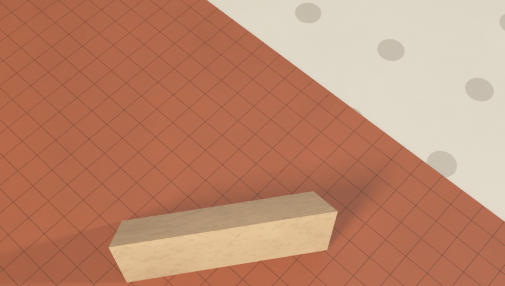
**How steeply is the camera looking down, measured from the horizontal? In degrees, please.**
61 degrees.

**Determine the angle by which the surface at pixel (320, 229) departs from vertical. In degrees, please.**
0 degrees.

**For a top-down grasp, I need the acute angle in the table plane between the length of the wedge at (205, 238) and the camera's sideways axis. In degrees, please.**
10 degrees.

